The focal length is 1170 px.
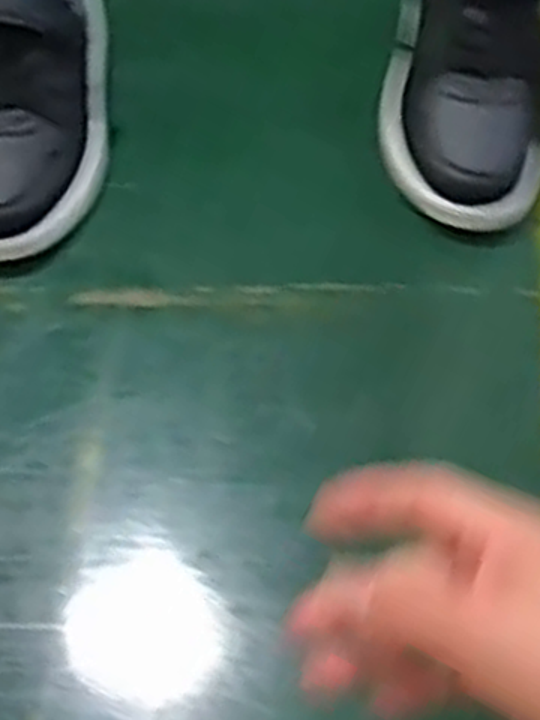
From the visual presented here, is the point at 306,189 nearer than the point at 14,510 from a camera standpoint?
No

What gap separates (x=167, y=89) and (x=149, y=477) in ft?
0.934

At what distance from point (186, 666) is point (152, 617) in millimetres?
32

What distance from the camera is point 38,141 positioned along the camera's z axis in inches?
27.72

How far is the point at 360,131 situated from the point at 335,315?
0.583ft

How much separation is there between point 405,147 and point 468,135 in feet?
0.139

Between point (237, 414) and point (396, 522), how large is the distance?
0.788ft

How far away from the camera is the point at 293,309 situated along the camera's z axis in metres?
0.660

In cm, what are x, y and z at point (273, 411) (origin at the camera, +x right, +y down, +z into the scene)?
(0.2, 2.8, 61.9)

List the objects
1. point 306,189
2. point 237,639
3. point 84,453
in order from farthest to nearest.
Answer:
point 306,189, point 84,453, point 237,639

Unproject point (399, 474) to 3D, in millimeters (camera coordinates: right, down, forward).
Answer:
(44, 39, 395)

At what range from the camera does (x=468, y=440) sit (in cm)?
61.0

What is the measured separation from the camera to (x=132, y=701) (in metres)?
0.538

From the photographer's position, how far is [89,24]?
76.7cm

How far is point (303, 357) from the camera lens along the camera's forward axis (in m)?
0.636

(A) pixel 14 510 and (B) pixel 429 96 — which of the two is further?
(B) pixel 429 96

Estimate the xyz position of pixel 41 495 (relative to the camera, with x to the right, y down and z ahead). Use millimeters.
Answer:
(-119, 71, 606)

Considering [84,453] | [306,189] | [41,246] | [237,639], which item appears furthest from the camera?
[306,189]

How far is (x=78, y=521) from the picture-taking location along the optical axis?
59.6 centimetres

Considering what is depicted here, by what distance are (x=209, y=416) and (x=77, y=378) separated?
3.17 inches

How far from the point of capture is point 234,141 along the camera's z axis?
76.4cm

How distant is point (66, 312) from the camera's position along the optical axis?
67.3 centimetres

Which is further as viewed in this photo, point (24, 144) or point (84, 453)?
point (24, 144)
